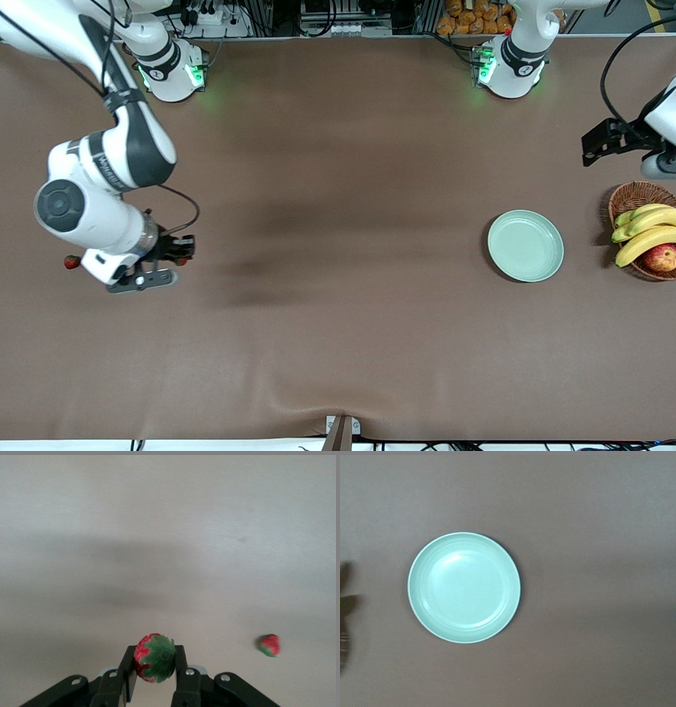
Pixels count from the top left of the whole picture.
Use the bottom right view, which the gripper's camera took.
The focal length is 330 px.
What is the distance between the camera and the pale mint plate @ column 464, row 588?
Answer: Depth: 60 centimetres.
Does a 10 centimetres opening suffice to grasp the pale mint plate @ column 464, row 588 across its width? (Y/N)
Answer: N
